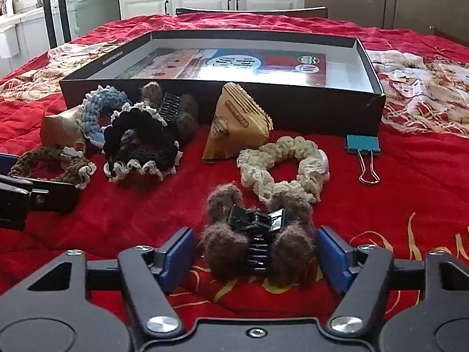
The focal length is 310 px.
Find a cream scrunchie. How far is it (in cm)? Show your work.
Pixel: (254, 164)
Edges: (239, 171), (328, 168)
Size in the image = sqrt((328 - 239)^2 + (171 - 168)^2) = 89 px
Actual size: about 5.5 cm
Distance from the camera = focal length * actual size / size in the image = 310 * 5.5 / 89 = 19.2 cm
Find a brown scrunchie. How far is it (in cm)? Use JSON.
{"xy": [48, 155], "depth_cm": 21.2}
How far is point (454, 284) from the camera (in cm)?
7.2
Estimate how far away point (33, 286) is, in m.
0.060
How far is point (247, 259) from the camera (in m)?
0.138
